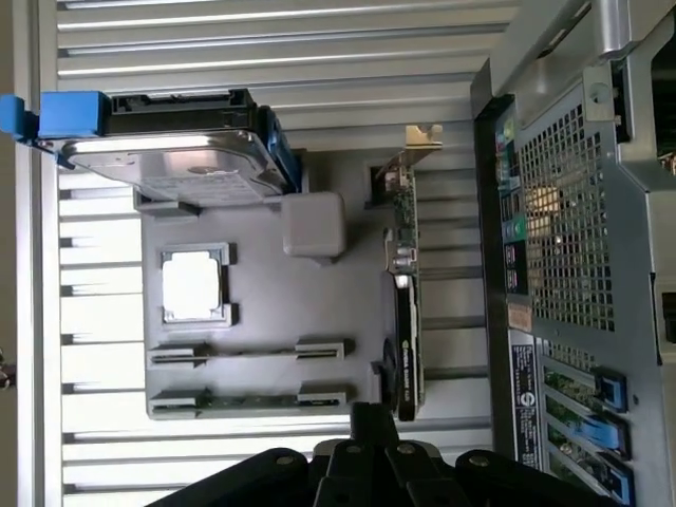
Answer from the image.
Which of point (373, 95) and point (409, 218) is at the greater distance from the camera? point (373, 95)
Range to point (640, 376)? approximately 6.7 inches
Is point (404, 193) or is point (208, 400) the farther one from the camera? point (208, 400)
